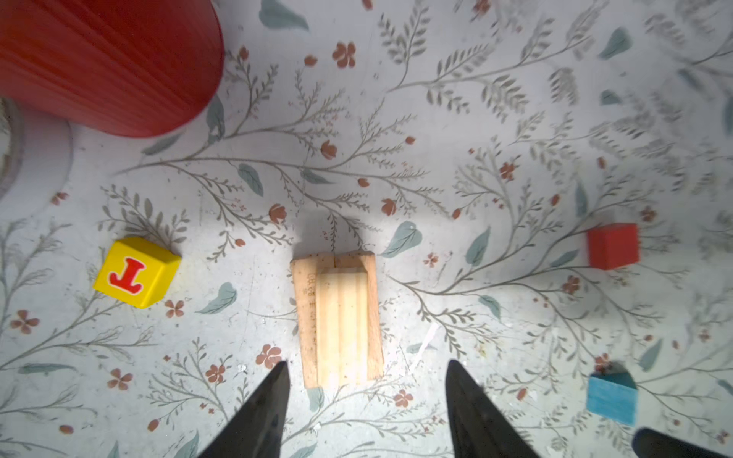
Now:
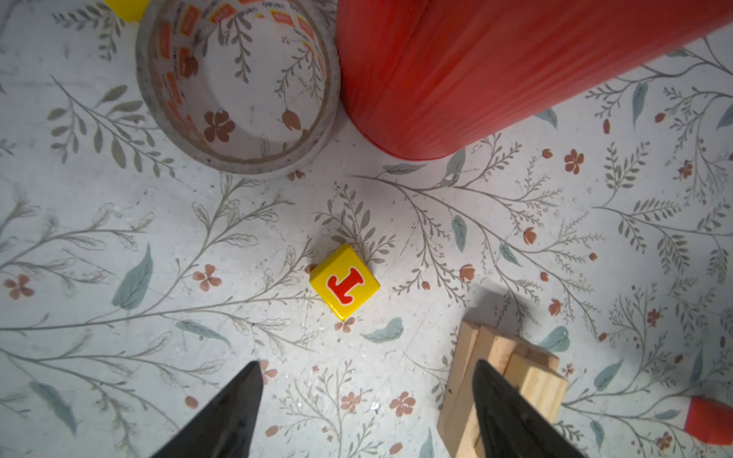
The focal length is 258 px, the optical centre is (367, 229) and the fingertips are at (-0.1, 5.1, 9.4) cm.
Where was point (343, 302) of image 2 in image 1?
[133, 291]
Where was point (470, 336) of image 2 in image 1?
[291, 271]
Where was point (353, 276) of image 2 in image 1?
[131, 265]
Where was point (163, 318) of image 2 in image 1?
[5, 371]
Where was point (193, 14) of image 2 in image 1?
out of view
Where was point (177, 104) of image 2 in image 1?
out of view
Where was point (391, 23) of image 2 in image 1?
out of view
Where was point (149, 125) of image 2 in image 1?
out of view
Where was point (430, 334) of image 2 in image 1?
[266, 284]
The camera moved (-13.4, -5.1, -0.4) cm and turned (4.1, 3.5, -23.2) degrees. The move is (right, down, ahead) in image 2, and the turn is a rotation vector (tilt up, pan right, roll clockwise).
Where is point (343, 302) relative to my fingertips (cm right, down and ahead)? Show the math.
In image 1: (133, 291)
Lens distortion: small
With the camera's turn undone = (133, 291) rotated by (-4.1, -3.5, 23.2) degrees = (91, 207)
Disparity in x = 91 - 343 = -252 px
Pixels from centre = 91 - 367 = -276 px
Depth = (focal length × move right - pixels from centre × move ahead) / disparity = (258 × (-13.4) - (-276) × (-0.4)) / (-252) = (-3457.2 - 110.4) / (-252) = -3567.6 / (-252) = 14.2 cm
Right of the camera ≈ -1.3 cm
Down from the camera ≈ 3.8 cm
From the fingertips = (right, down, depth) - fingertips = (-1.3, 3.8, 14.2) - (-0.1, 5.1, 9.4) = (-1.2, -1.3, 4.8) cm
Would closing now pinch that exact spot? no
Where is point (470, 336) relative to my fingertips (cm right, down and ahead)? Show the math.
In image 1: (291, 271)
Lens distortion: small
With the camera's turn undone = (291, 271) rotated by (-4.1, -3.5, 23.2) degrees = (258, 253)
Disparity in x = 258 - 470 = -212 px
Pixels from centre = 258 - 367 = -109 px
Depth = (focal length × move right - pixels from centre × move ahead) / disparity = (258 × (-13.4) - (-109) × (-0.4)) / (-212) = (-3457.2 - 43.6) / (-212) = -3500.8 / (-212) = 16.5 cm
Right of the camera ≈ 6.6 cm
Down from the camera ≈ 6.4 cm
From the fingertips = (right, down, depth) - fingertips = (6.6, 6.4, 16.5) - (-0.1, 5.1, 9.4) = (6.7, 1.3, 7.1) cm
Would closing now pinch that exact spot? no
